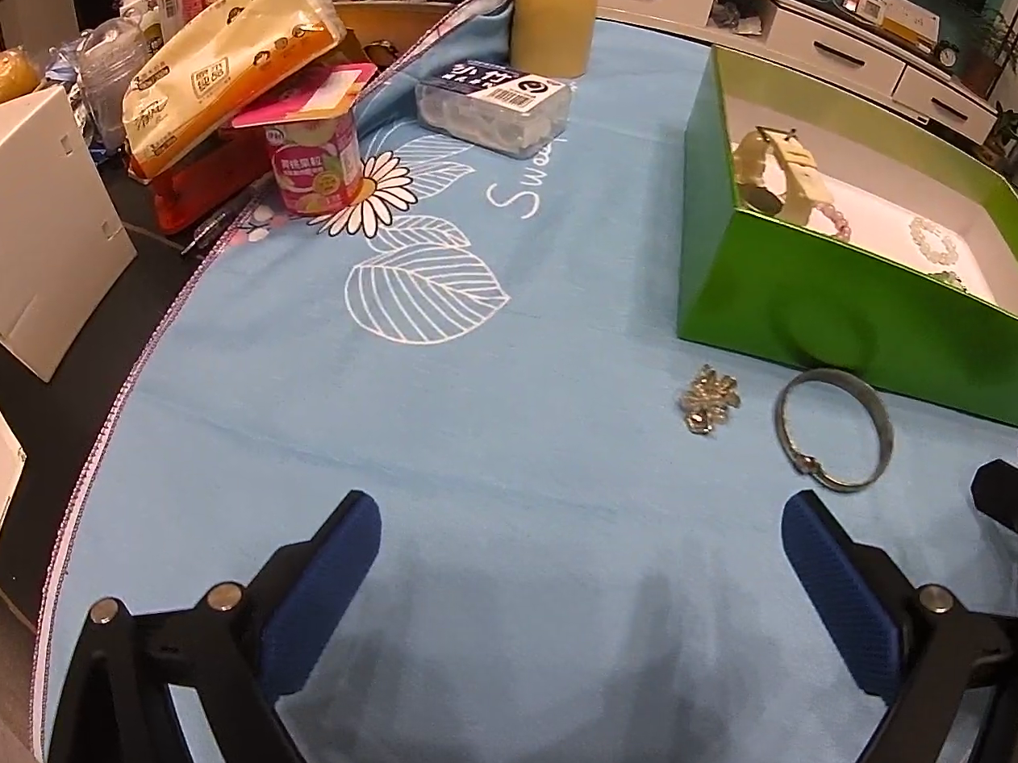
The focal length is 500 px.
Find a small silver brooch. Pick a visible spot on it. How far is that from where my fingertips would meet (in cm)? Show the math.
Where the fingertips would meet: at (578, 481), depth: about 13.1 cm
Small silver brooch: at (708, 398), depth: about 18.4 cm
Ahead = object depth - fingertip depth = 18.4 - 13.1 = 5.3 cm
Right of the fingertips: about 5.0 cm
Down from the fingertips: about -1.7 cm
Distance = sqrt(ahead^2 + right^2 + down^2) = sqrt(5.3^2 + 5.0^2 + (-1.7)^2) = 7.5 cm
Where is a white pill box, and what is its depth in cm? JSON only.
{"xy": [494, 104], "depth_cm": 26.2}
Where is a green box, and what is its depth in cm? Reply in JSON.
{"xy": [861, 302], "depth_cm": 17.6}
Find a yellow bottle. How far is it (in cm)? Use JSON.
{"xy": [555, 15], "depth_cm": 32.2}
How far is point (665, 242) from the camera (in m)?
0.25
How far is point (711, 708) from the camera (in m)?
0.13
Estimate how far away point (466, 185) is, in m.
0.26
